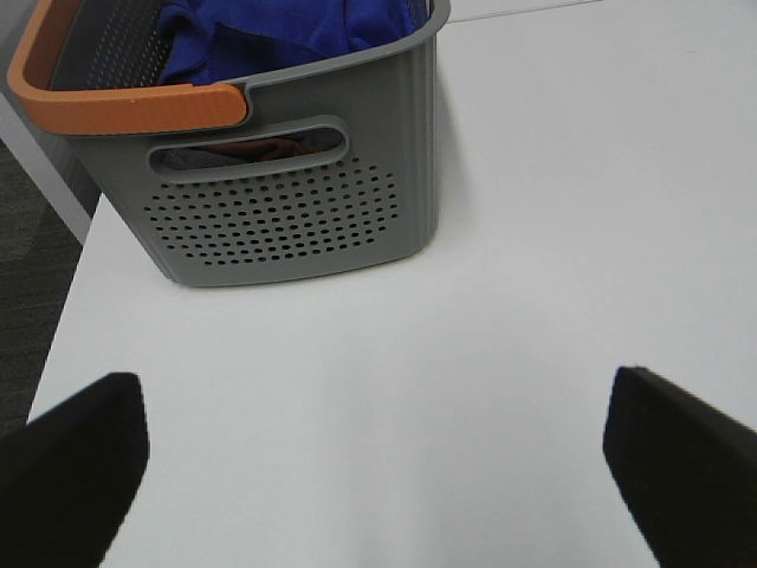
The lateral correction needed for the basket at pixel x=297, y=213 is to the left.
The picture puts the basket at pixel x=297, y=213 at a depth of 39.4 centimeters.
